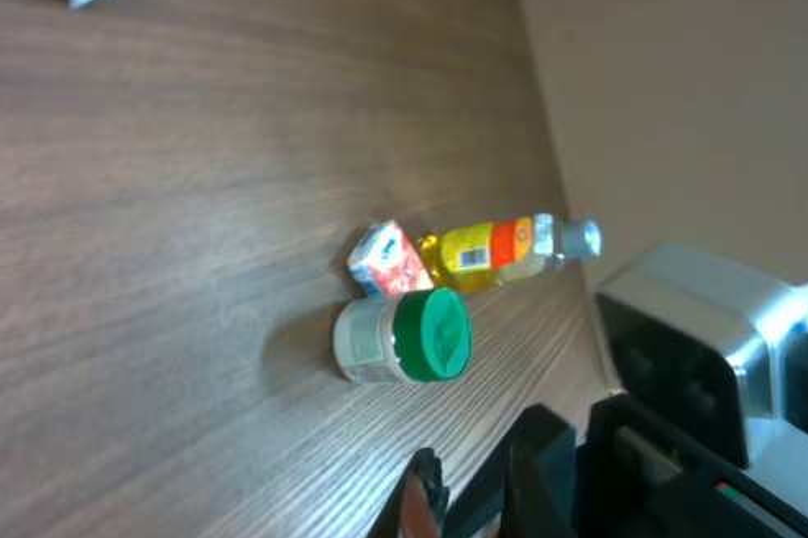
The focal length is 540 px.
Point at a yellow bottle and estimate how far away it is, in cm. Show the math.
Position in the image: (493, 253)
Edge pixels: (505, 223), (517, 278)
Size in the image = sqrt((517 - 505)^2 + (278 - 223)^2) = 56 px
Real size ≈ 4.8 cm
Depth = focal length * real size / size in the image = 540 * 4.8 / 56 = 46.3 cm
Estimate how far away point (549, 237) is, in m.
0.44
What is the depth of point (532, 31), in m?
0.83
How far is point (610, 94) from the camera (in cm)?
80.3
